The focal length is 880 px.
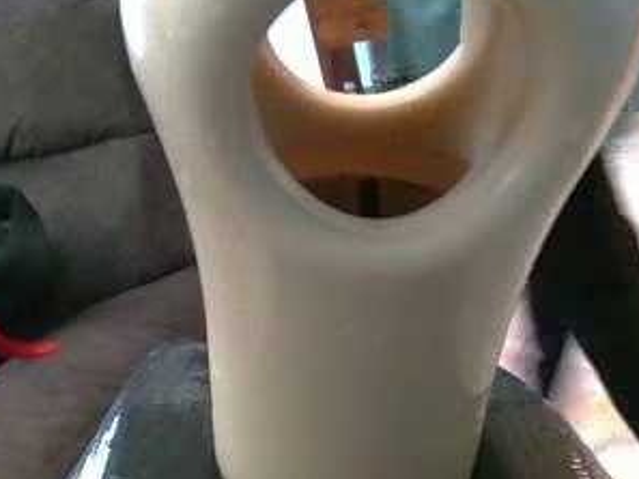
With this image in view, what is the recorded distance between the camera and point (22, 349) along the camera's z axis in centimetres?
90.1

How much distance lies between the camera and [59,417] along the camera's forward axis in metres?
0.829

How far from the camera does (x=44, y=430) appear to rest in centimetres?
81.8

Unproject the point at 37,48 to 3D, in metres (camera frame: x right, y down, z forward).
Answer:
(-0.322, -0.218, 0.998)

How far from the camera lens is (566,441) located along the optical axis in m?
0.075

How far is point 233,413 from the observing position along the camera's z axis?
64 mm

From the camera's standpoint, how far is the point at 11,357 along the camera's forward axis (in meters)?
0.914

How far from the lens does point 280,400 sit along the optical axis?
6.1 cm

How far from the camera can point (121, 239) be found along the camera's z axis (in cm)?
100.9

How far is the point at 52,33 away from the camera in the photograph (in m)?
0.987
